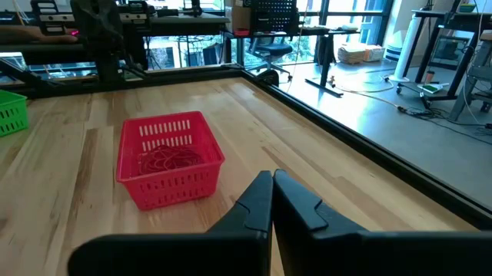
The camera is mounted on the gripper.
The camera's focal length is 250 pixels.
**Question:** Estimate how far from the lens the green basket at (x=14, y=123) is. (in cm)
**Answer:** 43.5 centimeters

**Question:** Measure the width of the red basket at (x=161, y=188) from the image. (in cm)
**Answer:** 11.2 centimeters

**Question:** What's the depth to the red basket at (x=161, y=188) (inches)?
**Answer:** 10.7 inches

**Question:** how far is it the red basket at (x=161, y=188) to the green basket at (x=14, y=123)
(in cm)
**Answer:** 36.8 centimeters

